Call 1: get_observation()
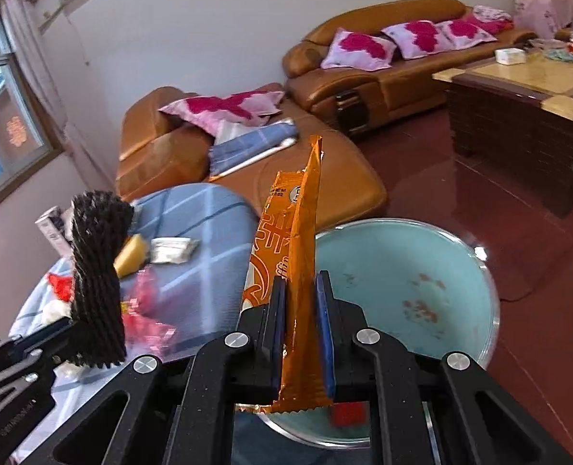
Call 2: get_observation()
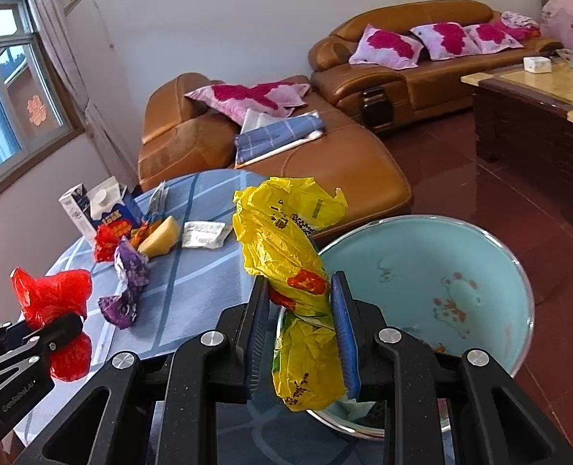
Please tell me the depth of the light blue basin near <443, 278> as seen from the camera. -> 31.2 cm.
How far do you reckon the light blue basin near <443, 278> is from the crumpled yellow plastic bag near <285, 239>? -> 26.7 cm.
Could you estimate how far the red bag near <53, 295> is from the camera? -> 15.5 cm.
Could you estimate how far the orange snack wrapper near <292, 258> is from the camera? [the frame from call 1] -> 12.4 cm.
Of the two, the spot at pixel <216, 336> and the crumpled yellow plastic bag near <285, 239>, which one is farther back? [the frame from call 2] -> The crumpled yellow plastic bag near <285, 239>.
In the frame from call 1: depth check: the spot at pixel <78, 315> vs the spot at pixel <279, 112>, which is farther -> The spot at pixel <279, 112>.
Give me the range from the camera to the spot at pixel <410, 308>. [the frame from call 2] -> 36.1 cm.
